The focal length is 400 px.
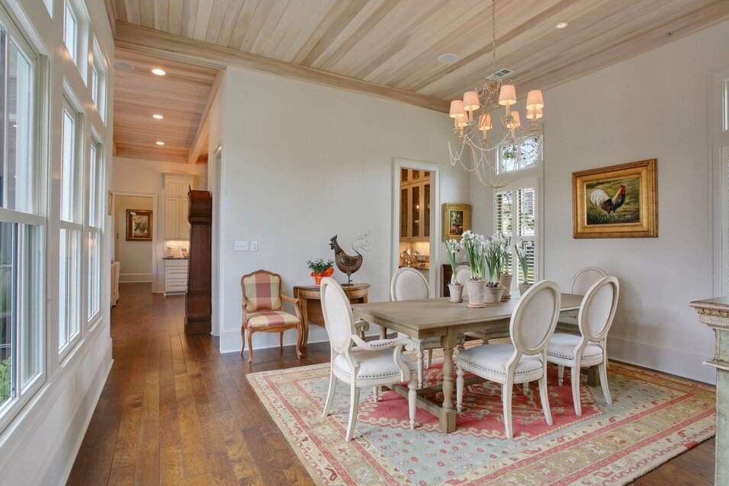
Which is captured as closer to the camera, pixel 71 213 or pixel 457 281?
pixel 71 213

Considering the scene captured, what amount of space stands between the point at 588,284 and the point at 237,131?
13.6 ft

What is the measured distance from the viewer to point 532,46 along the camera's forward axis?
422cm

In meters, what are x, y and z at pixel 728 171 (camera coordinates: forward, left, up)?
(3.49, -3.16, 0.62)

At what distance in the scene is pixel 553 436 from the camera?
2.51m

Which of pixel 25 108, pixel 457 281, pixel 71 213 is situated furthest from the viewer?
pixel 457 281

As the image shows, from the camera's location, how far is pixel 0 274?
58.2 inches

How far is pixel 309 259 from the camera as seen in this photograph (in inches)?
195

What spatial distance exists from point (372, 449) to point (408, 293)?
169 centimetres

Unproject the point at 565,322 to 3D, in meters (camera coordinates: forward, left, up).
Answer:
(3.77, -1.87, -0.74)

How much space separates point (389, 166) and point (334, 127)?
3.04ft

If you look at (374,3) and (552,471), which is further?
(374,3)

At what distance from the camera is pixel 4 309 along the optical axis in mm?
1525

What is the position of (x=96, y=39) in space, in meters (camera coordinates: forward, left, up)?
(3.05, 2.03, 1.54)

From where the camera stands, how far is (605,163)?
4.44 m

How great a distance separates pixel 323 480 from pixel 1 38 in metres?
2.29

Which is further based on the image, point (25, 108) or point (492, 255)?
point (492, 255)

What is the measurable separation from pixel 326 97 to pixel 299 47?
81 cm

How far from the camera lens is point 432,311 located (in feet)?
9.70

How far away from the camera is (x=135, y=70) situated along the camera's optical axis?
4.90m

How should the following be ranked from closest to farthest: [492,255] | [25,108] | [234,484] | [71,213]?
[25,108] < [234,484] < [71,213] < [492,255]

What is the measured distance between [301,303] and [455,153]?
3257mm

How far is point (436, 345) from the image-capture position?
342 cm
